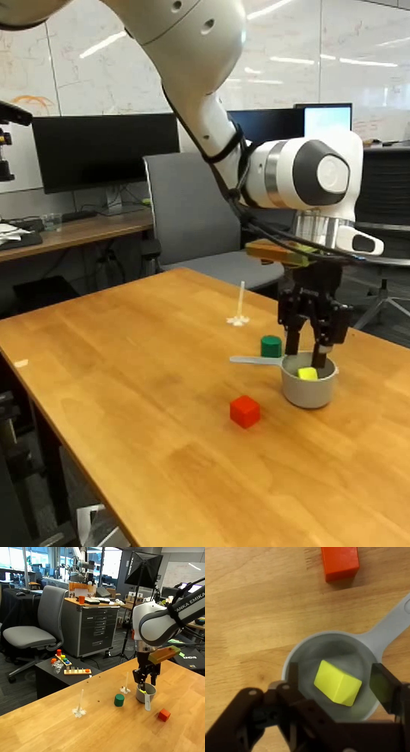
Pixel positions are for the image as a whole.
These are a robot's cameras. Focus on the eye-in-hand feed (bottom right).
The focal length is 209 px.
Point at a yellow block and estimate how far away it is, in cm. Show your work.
Position in the image: (337, 684)
Edge pixels: (316, 674), (356, 696)
Size in pixels = √((356 - 316)² + (696 - 674)²) = 46 px
Actual size ≈ 4.0 cm
Distance = focal length · actual size / size in pixels = 209 · 4.0 / 46 = 18.2 cm
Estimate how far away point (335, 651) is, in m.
0.19
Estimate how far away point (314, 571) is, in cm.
23.0
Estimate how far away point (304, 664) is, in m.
0.20
